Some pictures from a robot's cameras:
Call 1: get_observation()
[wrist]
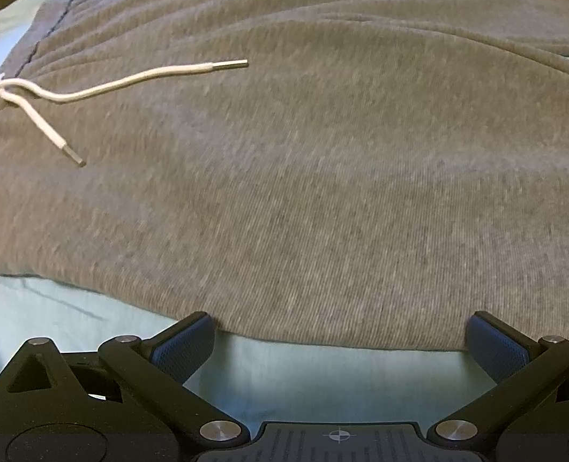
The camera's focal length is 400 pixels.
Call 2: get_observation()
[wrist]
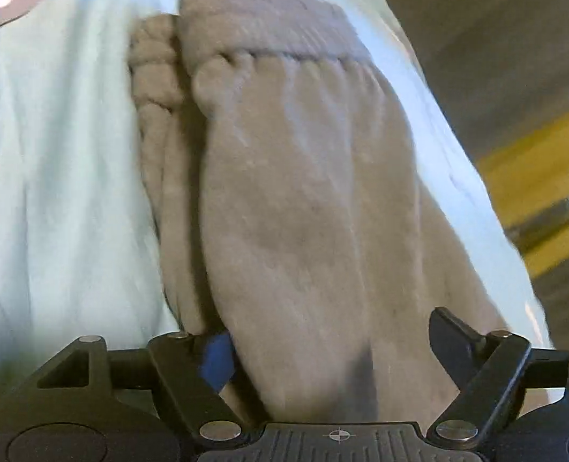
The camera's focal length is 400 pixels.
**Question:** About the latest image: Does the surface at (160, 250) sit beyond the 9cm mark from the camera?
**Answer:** yes

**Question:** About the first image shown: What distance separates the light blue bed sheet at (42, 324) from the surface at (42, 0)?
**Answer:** 60.9cm

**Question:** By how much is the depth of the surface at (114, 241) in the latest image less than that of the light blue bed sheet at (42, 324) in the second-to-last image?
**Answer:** 3.8cm

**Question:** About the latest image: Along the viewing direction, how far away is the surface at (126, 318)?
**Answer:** 13.7cm

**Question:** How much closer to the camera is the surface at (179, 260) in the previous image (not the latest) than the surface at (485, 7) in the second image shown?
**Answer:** 73.6cm

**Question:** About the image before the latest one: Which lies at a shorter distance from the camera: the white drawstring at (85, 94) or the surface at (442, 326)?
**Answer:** the surface at (442, 326)

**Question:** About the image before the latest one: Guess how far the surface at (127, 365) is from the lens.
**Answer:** 8.5cm

